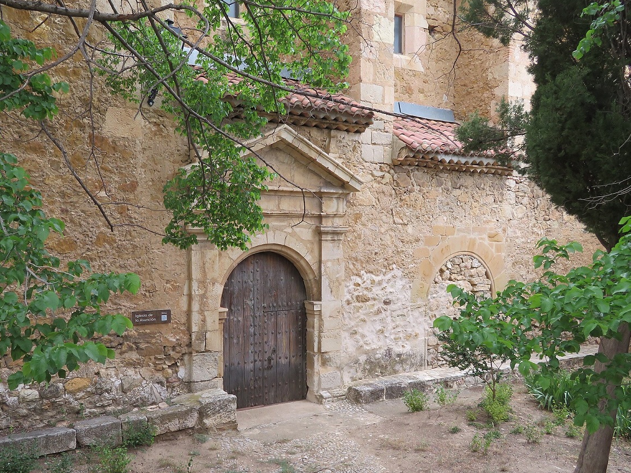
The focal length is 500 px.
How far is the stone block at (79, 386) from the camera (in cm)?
512.5
